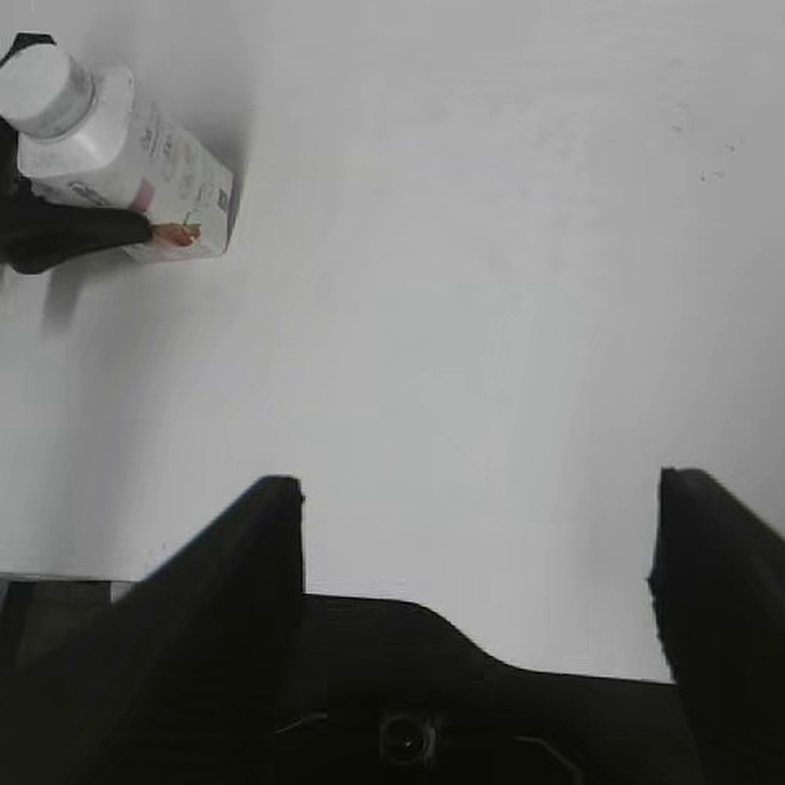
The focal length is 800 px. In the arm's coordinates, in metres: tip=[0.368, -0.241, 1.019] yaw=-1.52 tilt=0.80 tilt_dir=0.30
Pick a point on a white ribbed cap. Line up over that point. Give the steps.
White ribbed cap: pixel (43, 90)
Where the gripper would land: (613, 603)
Offset right in the picture ≈ -0.217 m
Offset up in the picture ≈ 0.209 m
Picture right, in the arm's axes = (cos(yaw), sin(yaw)) = (cos(-1.52), sin(-1.52)) = (0.051, -0.999)
Picture up, in the arm's axes = (-sin(yaw), cos(yaw)) = (0.999, 0.051)
Move = offset right × picture right + offset up × picture up = -0.217 × (0.051, -0.999) + 0.209 × (0.999, 0.051) = (0.198, 0.227) m
Target = tip + move = (0.368, -0.241) + (0.198, 0.227) = (0.566, -0.014) m
Length of the move = √(0.198² + 0.227²) = 0.301 m
Lined up before moving (within 0.02 m)? 0.301 ≥ 0.02, so no
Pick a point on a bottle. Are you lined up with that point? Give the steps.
Bottle: pixel (100, 146)
Where the gripper would land: (613, 603)
Offset right in the picture ≈ -0.205 m
Offset up in the picture ≈ 0.197 m
Picture right, in the arm's axes = (cos(yaw), sin(yaw)) = (cos(-1.52), sin(-1.52)) = (0.051, -0.999)
Picture up, in the arm's axes = (-sin(yaw), cos(yaw)) = (0.999, 0.051)
Move = offset right × picture right + offset up × picture up = -0.205 × (0.051, -0.999) + 0.197 × (0.999, 0.051) = (0.186, 0.215) m
Target = tip + move = (0.368, -0.241) + (0.186, 0.215) = (0.554, -0.026) m
Length of the move = √(0.186² + 0.215²) = 0.284 m
Lined up (within 0.02 m)? 0.284 ≥ 0.02, so no
